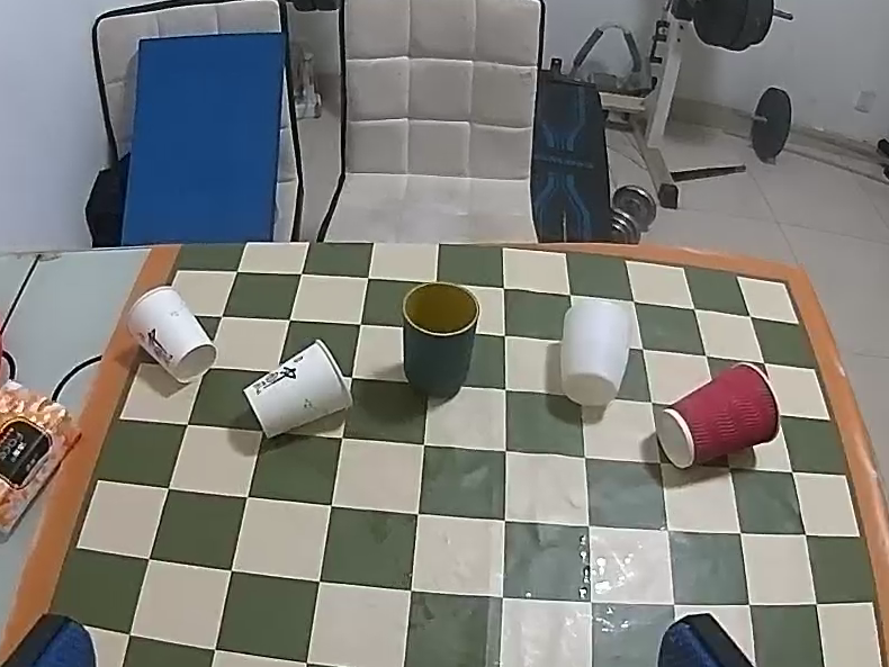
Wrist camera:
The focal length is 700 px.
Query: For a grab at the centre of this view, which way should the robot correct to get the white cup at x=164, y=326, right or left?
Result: Left
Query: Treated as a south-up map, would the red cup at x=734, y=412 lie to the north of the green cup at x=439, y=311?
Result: Yes
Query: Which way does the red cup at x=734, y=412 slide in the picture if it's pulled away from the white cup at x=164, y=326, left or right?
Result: Right
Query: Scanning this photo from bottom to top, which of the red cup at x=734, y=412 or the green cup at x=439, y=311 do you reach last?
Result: The green cup
